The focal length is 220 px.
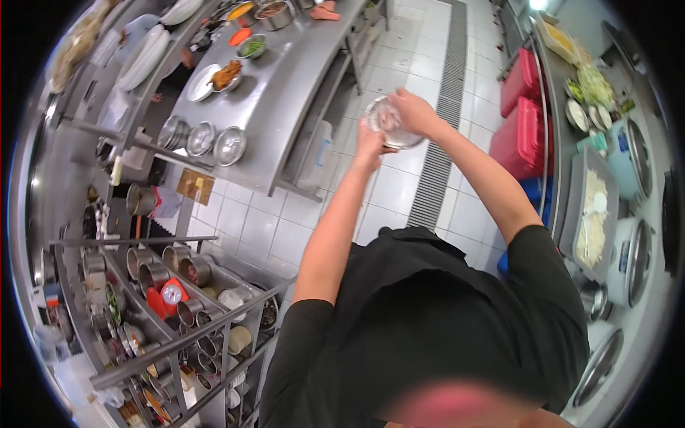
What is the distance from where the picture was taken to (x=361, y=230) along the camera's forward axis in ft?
5.104

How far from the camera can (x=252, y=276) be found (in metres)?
1.457

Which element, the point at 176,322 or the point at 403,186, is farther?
the point at 403,186

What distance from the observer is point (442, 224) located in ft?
4.810

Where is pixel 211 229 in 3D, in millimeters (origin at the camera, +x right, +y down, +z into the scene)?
(-1226, 74, 1770)

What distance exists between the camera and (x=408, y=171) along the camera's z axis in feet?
4.948

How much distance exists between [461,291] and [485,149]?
163.3 centimetres

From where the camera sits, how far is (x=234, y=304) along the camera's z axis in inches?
42.84

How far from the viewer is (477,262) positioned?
4.251 feet

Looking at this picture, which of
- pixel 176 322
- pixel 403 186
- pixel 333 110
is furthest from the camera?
pixel 403 186

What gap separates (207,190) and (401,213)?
1.755 m

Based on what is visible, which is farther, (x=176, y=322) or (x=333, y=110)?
(x=333, y=110)

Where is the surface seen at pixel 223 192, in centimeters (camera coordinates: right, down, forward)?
(-110.3, -26.6, 179.6)

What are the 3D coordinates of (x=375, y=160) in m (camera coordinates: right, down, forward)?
(0.067, -0.130, 0.453)

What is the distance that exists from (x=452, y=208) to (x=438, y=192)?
0.153m

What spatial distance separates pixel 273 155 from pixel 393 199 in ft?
3.246

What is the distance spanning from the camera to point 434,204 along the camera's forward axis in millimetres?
1492

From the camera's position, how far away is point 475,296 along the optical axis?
0.703 ft

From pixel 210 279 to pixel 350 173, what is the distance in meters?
1.203

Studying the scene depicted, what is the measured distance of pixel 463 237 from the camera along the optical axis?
55.52 inches

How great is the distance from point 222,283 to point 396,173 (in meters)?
1.362

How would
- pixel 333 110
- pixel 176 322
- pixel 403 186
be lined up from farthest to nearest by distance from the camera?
pixel 403 186
pixel 333 110
pixel 176 322
